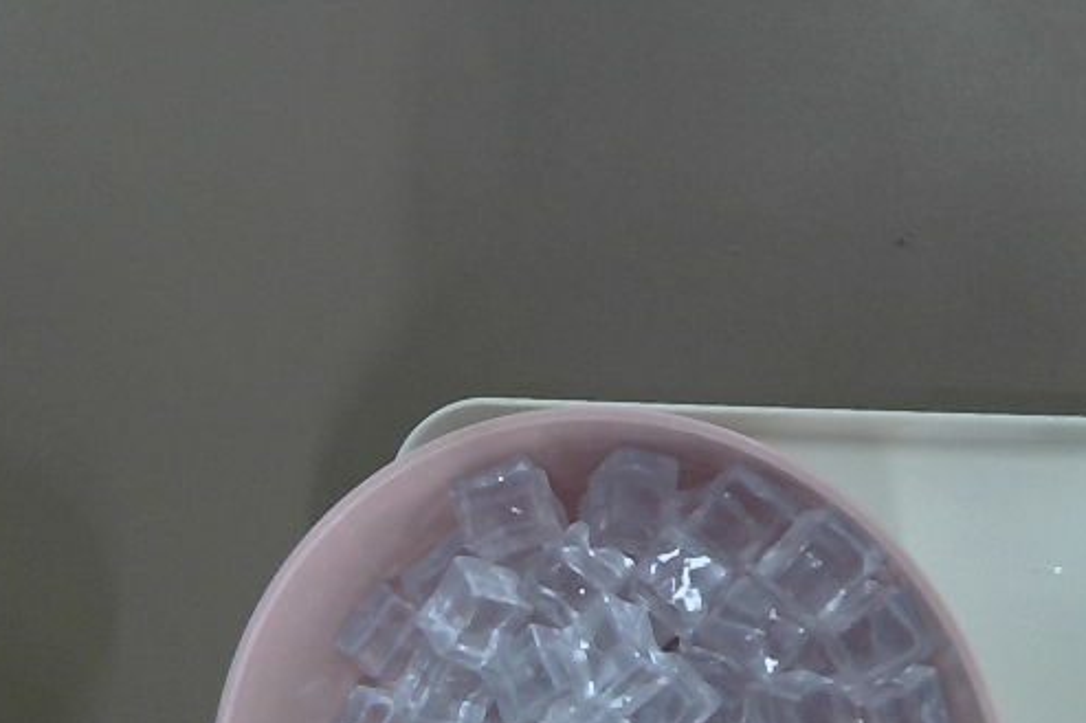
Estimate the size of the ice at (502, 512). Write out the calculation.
Actual size ≈ 2.8 cm
Edge pixels: (461, 529), (553, 492)
Apparent size = √((553 - 461)² + (529 - 492)²) = 99 px
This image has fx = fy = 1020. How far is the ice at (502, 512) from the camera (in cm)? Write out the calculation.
Distance = focal length · actual size / apparent size = 1020 · 2.8 / 99 = 28.8 cm
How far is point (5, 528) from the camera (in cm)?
38.8
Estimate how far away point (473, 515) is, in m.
0.290
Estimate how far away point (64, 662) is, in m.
0.381
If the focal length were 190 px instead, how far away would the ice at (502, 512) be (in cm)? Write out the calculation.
Distance = focal length · actual size / apparent size = 190 · 2.8 / 99 = 5.4 cm
